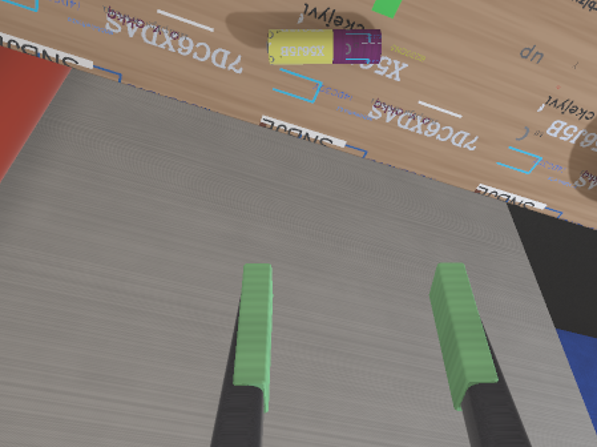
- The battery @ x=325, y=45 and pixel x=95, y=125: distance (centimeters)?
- 39.1cm
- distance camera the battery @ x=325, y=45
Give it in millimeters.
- 330mm
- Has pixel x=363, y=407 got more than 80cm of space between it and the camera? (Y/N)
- N
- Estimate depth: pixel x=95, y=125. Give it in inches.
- 24.8in
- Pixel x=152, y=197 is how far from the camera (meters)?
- 0.585m
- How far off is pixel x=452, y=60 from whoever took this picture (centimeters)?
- 35.7cm
